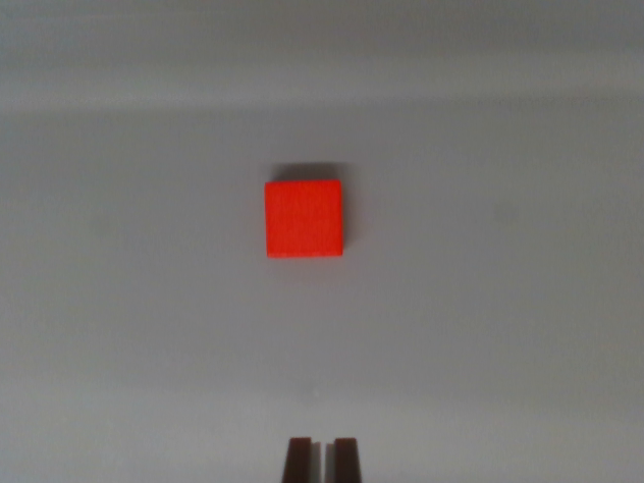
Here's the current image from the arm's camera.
Q: Length of the straight line joining the point at [308, 432] and the red block at pixel [304, 219]? (Unit: cm)
A: 13.3
Q: Find the distance between the red block at pixel [304, 219] and the camera. (Unit: cm)
A: 36.4
Q: Find the distance between the point at [229, 152] and the point at [274, 370]. (Unit: cm)
A: 13.8
Q: What's the range from the camera to the point at [454, 93]? (Unit: cm)
A: 37.8
Q: From the point at [454, 93], how far is the point at [240, 327]? (Unit: cm)
A: 19.4
Q: If you measured straight from the point at [470, 269] to the point at [127, 330] with a ruler, what would you get? (Unit: cm)
A: 21.6
